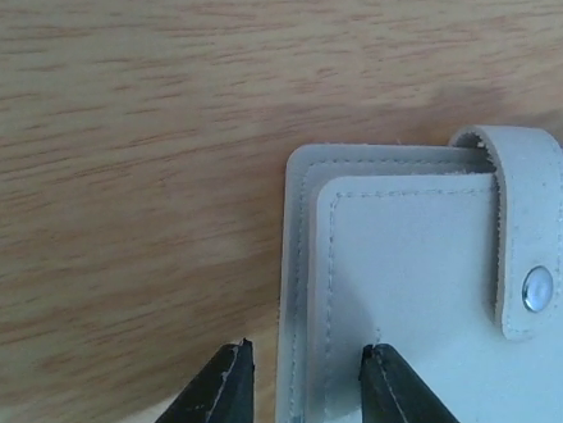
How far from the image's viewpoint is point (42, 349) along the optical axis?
0.286ft

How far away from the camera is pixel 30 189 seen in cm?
8.2

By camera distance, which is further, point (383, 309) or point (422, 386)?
point (383, 309)

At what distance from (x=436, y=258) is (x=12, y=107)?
0.08m

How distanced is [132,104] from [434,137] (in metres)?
0.07

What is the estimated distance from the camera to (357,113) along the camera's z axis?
10.6 cm

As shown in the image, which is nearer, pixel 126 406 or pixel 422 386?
pixel 422 386

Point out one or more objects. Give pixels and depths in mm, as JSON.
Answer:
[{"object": "table", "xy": [91, 42], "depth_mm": 82}, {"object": "card holder", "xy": [435, 313], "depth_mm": 103}]

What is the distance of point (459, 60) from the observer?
4.55 inches

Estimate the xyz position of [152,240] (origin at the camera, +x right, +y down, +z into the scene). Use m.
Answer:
(-0.023, 0.005, 0.092)

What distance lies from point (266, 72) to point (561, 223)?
0.07m

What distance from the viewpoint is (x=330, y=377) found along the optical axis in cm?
9.5

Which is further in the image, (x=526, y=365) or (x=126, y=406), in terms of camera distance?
(x=526, y=365)

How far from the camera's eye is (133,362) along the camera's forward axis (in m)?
0.10

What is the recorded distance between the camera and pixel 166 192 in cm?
9.2

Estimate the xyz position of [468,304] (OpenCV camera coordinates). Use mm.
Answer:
(40, 20, 106)

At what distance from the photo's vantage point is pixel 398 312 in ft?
0.32
